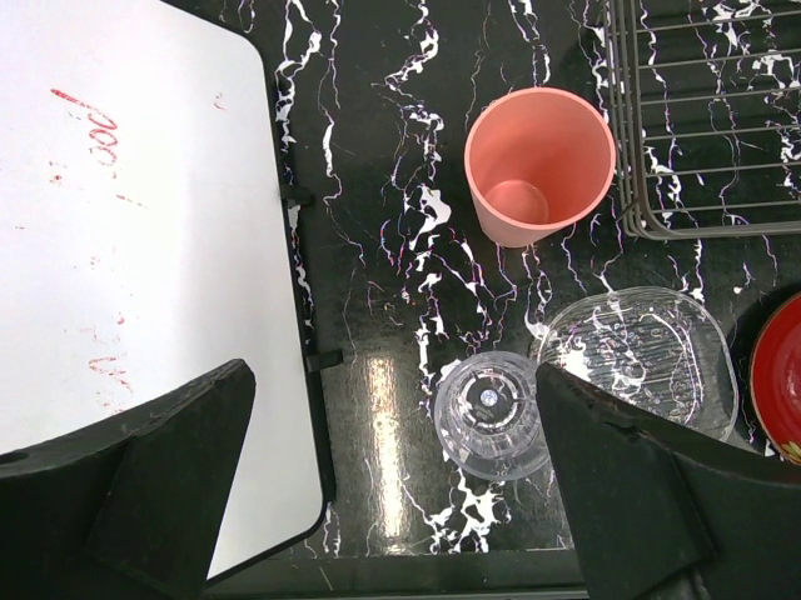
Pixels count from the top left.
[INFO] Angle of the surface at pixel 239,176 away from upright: 32°
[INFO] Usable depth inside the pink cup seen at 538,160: 13 cm
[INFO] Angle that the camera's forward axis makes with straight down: 8°
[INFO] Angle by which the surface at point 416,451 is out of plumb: 90°
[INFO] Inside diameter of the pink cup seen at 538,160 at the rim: 8 cm
